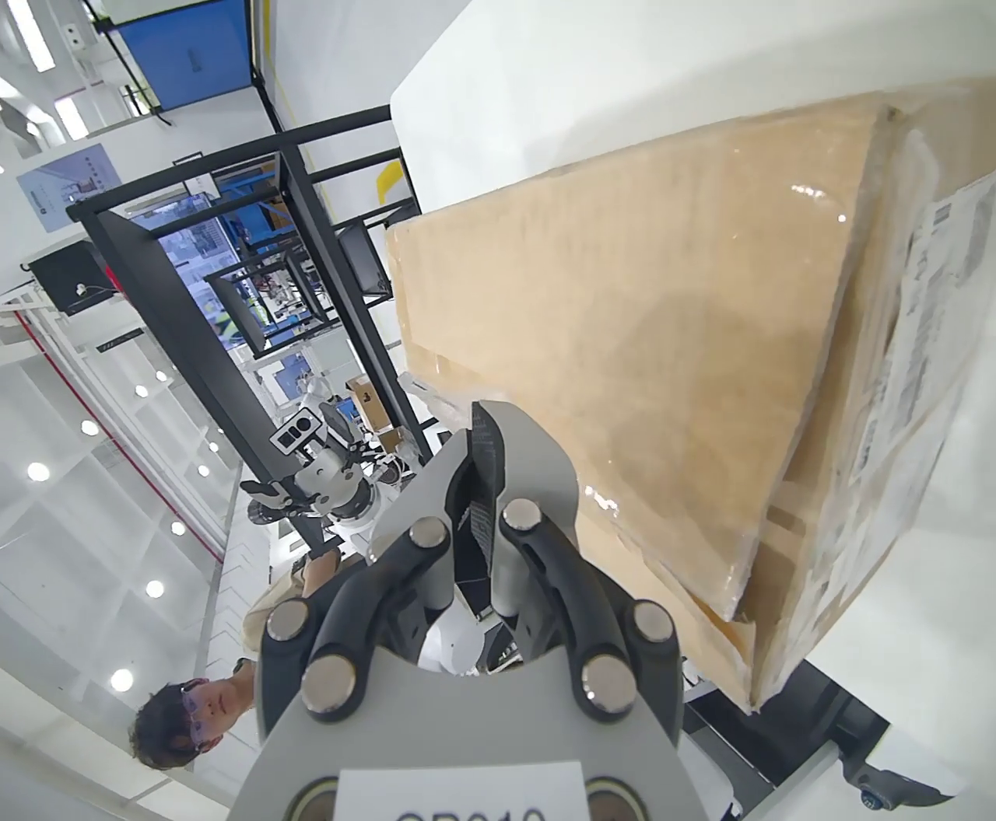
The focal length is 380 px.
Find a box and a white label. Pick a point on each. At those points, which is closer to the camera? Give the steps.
Box: at (741, 317), depth ≈ 8.3 cm
White label: at (524, 791), depth ≈ 4.7 cm
Depths: 4.7 < 8.3
Answer: white label
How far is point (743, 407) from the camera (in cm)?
8.9
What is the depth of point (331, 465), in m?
0.429
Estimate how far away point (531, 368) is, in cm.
16.9
